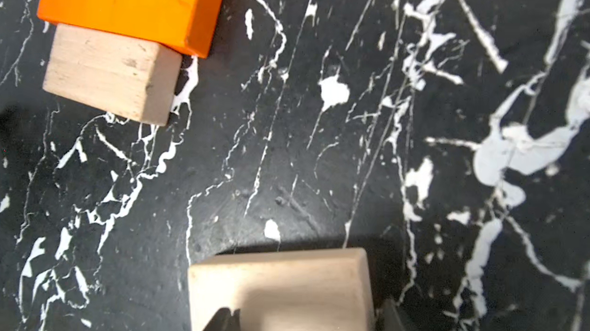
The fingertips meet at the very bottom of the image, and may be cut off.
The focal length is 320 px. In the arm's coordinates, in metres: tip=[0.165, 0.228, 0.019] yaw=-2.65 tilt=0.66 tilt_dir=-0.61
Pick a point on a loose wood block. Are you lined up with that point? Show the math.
Loose wood block: at (292, 292)
Where the gripper would land if it went straight down: (313, 322)
Error right in the image ≈ -0.004 m
Error up in the image ≈ 0.010 m
Image right, in the arm's axes = (cos(yaw), sin(yaw)) = (cos(-2.65), sin(-2.65)) = (-0.882, -0.472)
Image up, in the arm's axes = (-sin(yaw), cos(yaw)) = (0.472, -0.882)
Move = error right × image right + error up × image up = -0.004 × (-0.882, -0.472) + 0.010 × (0.472, -0.882) = (0.008, -0.007) m
Target = tip + move = (0.165, 0.228) + (0.008, -0.007) = (0.173, 0.221) m
Distance to move = √(0.008² + (-0.007)²) = 0.011 m
Lined up (within 0.02 m)? 0.011 < 0.02, so yes
